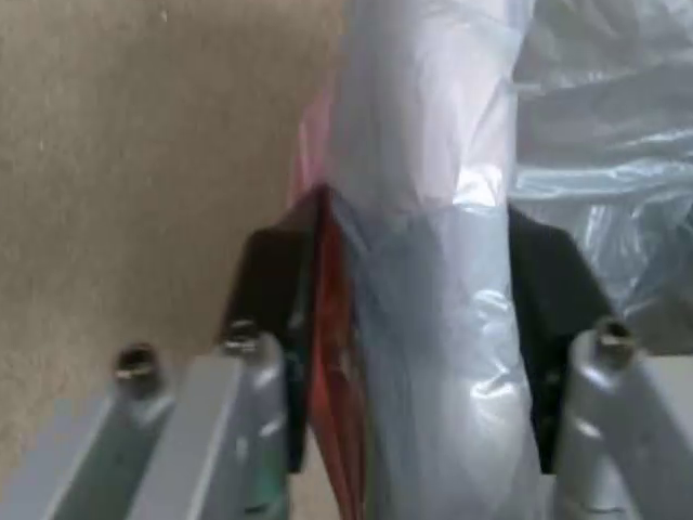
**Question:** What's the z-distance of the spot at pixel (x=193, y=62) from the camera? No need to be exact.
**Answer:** 34 cm, roughly.

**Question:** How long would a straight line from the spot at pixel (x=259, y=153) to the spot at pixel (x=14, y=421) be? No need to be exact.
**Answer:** Around 18 cm, point to point.

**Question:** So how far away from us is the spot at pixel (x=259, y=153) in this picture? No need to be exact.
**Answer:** I'd estimate 35 cm.

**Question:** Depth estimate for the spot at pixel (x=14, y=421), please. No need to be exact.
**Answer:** The camera is 29 cm from the spot at pixel (x=14, y=421).

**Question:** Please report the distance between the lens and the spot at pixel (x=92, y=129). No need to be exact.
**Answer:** The spot at pixel (x=92, y=129) sits about 32 cm away.

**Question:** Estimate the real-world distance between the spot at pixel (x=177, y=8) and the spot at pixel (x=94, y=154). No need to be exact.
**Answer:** I get 9 cm.

